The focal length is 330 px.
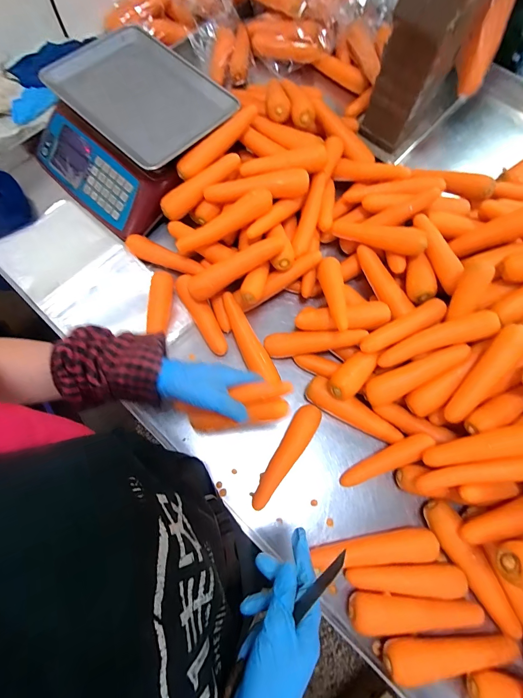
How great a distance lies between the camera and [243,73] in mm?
772

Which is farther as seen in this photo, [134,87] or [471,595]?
[134,87]

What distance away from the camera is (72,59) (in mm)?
645

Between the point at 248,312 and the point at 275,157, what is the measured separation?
0.280 meters

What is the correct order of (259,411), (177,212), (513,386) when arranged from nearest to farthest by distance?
(259,411) < (513,386) < (177,212)

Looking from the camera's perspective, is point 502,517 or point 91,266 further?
point 91,266

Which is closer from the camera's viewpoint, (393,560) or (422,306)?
(393,560)

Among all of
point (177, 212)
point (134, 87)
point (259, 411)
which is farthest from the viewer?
point (134, 87)

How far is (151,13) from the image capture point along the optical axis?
866 mm

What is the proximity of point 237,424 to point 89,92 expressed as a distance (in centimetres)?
72.1

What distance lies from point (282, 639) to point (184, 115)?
85.2cm

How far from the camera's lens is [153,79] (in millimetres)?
669

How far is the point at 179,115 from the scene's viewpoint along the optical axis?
68.1cm

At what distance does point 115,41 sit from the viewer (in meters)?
0.686

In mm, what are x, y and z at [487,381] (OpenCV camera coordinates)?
(324, 46, 480)

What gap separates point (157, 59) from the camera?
66.6 centimetres

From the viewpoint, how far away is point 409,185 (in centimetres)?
61.4

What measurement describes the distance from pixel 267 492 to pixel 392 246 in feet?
1.511

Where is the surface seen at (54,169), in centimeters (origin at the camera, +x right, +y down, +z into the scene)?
(-42.9, -37.3, 67.7)

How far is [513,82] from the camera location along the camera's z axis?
0.807m

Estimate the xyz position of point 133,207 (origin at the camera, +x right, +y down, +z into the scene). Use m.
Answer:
(-0.245, -0.271, 0.628)

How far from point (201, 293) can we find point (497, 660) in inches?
25.84

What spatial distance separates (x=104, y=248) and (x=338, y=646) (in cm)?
139.7
